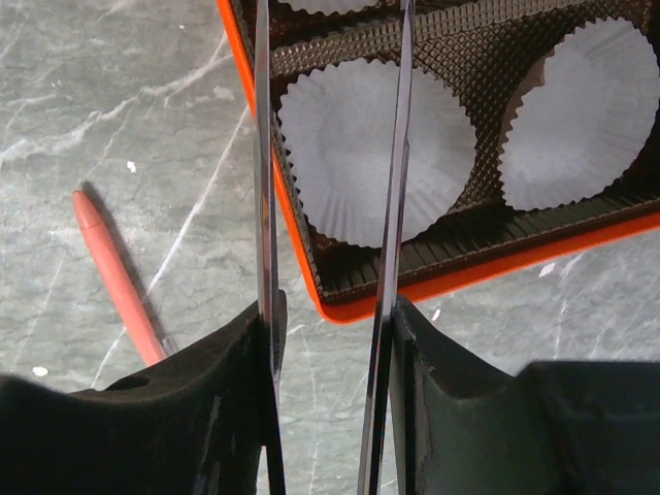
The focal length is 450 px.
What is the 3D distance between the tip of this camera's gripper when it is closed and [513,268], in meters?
0.093

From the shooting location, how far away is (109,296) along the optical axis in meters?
0.238

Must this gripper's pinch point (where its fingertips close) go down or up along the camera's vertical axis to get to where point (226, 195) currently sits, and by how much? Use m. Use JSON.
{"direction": "up", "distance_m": 0.044}

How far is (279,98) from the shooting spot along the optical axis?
182mm

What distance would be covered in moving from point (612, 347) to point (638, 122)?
0.600 feet

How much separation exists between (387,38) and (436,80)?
0.034 meters

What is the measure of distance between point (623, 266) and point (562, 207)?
10.6 centimetres

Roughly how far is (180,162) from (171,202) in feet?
0.069

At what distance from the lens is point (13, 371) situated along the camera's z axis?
25.0 centimetres

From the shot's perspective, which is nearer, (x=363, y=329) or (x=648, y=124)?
(x=648, y=124)

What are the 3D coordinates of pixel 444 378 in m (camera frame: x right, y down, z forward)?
(0.019, 0.022, 0.073)

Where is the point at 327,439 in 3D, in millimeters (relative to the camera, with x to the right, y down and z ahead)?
(-1, 134, 313)

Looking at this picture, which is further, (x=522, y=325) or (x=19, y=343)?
(x=522, y=325)

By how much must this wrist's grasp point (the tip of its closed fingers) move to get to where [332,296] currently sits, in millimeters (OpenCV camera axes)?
(-1, 4, 53)

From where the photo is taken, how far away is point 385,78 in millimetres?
194

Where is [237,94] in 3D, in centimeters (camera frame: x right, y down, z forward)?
(-4.1, -6.9, 20.2)

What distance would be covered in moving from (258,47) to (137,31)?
2.82 inches

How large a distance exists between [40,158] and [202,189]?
0.227 feet

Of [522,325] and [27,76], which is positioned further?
[522,325]

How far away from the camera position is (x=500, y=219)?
222 millimetres

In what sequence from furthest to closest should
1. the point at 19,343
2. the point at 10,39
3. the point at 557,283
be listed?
the point at 557,283
the point at 19,343
the point at 10,39

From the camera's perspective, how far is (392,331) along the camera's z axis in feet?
0.378

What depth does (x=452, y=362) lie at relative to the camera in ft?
0.277

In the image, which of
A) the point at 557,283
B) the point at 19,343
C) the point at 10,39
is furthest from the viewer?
the point at 557,283

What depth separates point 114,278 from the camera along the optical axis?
224mm

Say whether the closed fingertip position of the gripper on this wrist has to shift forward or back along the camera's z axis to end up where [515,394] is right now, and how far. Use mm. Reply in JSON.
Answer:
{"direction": "back", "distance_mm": 112}

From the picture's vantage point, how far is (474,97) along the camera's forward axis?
0.205 metres
